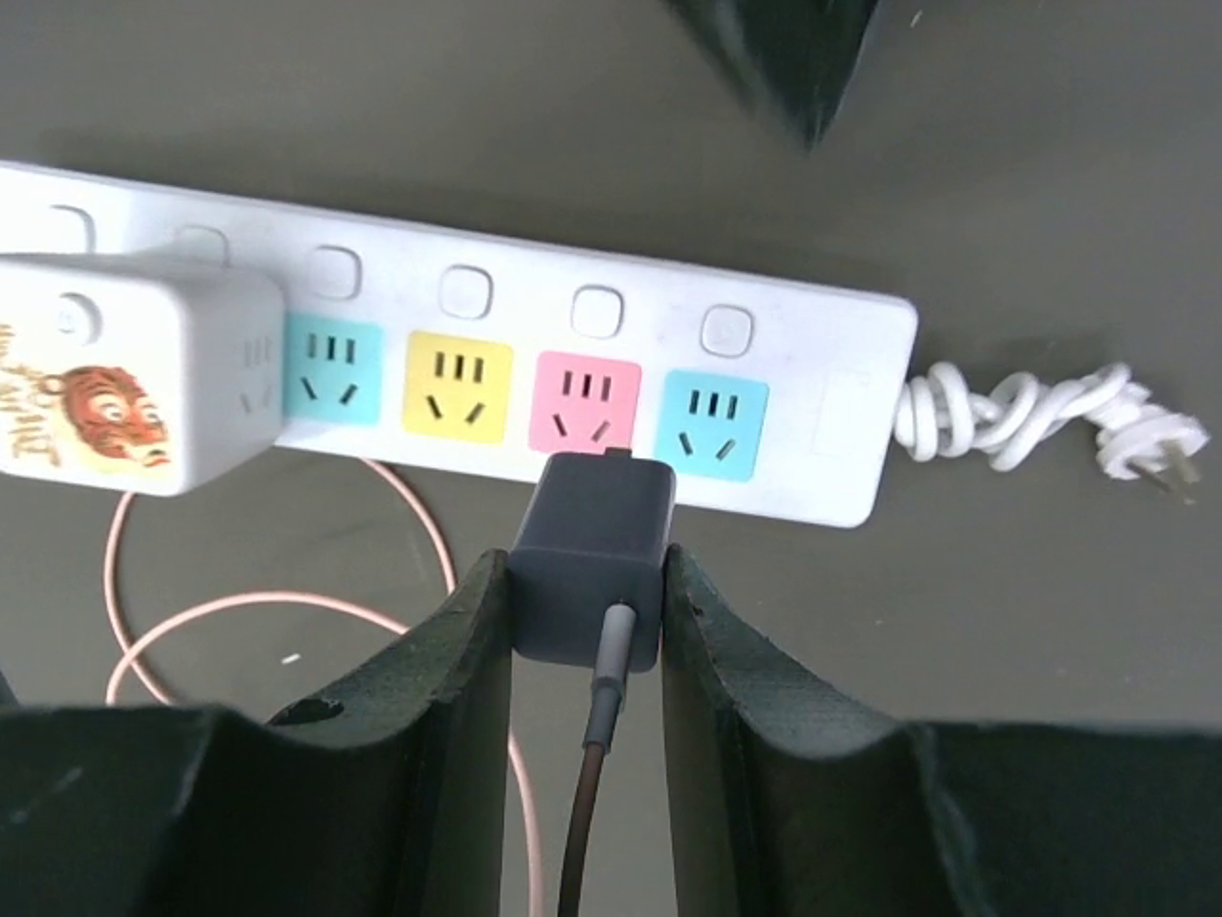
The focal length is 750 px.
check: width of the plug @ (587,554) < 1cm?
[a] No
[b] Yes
a
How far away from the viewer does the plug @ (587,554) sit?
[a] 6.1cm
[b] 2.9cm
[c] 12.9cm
c
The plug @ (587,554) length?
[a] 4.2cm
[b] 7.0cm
a
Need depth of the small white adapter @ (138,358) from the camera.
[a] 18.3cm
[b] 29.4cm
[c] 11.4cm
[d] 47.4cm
a
